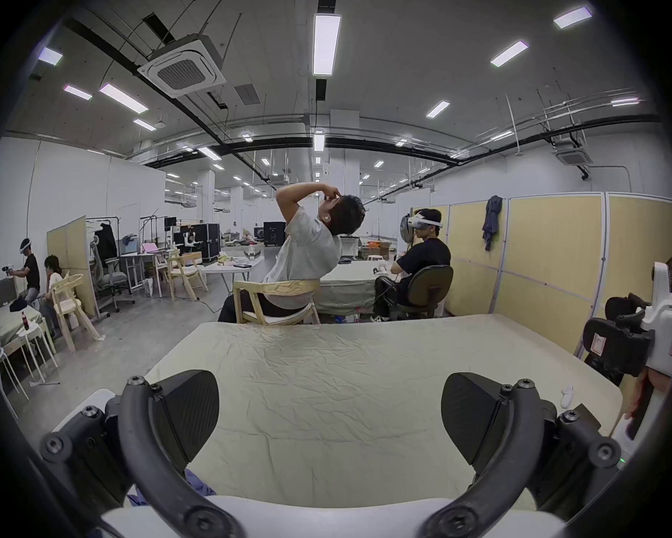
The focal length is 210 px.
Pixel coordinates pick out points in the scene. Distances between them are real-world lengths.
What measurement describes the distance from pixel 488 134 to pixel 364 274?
27.213 feet

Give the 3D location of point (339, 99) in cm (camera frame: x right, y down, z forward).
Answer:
(13.8, -540.8, 519.9)

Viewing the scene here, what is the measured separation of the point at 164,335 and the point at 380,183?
8910mm

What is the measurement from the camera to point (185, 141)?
5.095 metres

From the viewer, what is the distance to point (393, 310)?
1.861 meters

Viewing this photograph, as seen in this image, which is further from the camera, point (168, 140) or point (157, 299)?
point (168, 140)

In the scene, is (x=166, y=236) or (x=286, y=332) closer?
(x=286, y=332)

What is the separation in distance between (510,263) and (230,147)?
7035 millimetres

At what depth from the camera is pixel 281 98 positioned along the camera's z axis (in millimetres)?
4830

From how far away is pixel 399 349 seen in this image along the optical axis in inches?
33.83

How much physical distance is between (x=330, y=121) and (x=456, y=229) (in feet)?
19.457

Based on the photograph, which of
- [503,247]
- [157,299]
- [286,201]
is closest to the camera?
[286,201]

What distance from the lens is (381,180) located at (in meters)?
8.341

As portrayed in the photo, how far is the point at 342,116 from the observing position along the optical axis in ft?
19.041

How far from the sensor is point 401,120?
6.146 metres

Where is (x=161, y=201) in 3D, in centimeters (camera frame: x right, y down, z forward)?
(-523.4, -206.8, 457.8)

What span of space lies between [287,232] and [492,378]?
114.5 centimetres

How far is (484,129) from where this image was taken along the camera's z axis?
5282 millimetres

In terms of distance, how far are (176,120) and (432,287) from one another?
8.456 m

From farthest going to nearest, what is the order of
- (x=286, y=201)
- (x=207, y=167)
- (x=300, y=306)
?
(x=207, y=167), (x=300, y=306), (x=286, y=201)

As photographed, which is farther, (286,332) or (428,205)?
(428,205)

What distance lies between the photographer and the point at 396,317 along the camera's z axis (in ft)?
6.895

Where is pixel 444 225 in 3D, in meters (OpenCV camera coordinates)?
(1.446, -0.588, 2.494)
